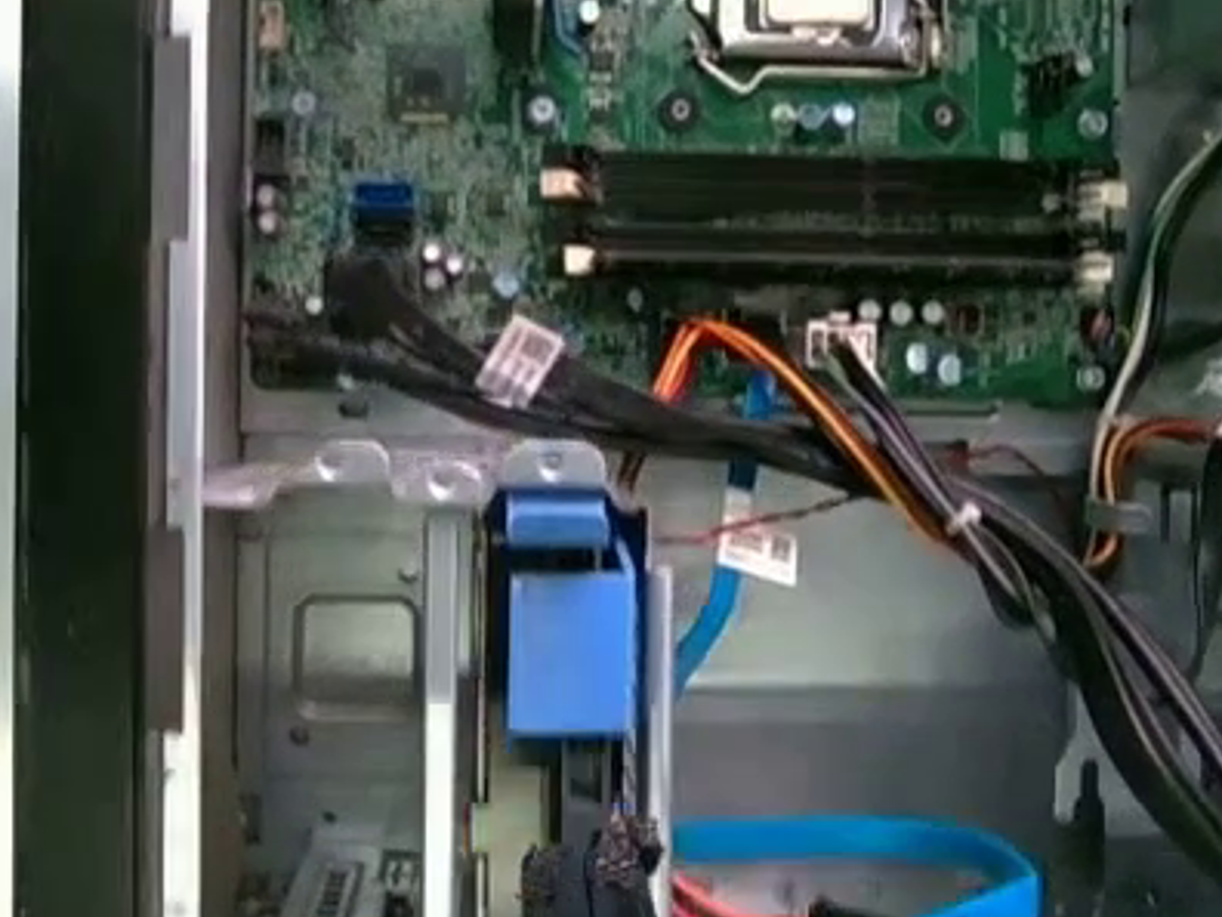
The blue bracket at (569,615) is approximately 0.022 metres in width.
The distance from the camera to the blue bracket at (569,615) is 0.202 metres.
